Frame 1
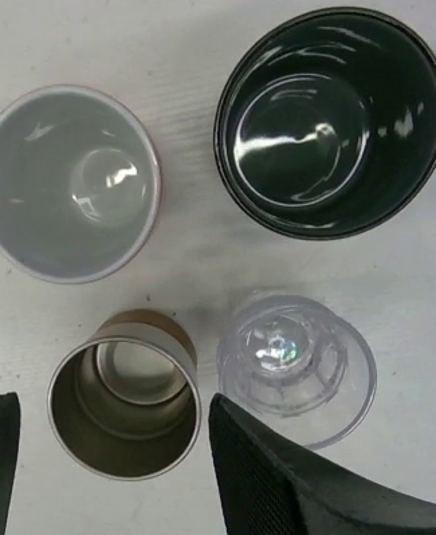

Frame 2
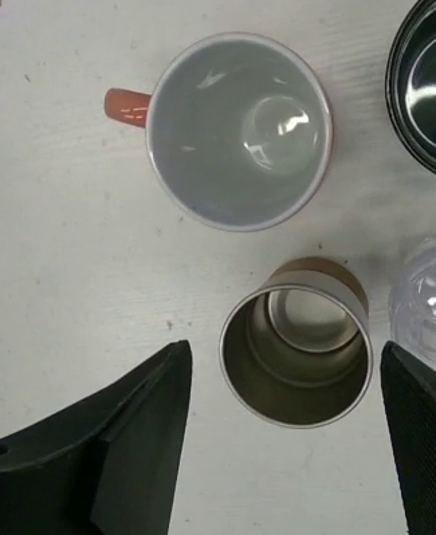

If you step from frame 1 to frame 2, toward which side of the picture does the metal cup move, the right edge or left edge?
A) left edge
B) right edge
B)
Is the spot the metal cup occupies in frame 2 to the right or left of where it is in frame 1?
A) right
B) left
A)
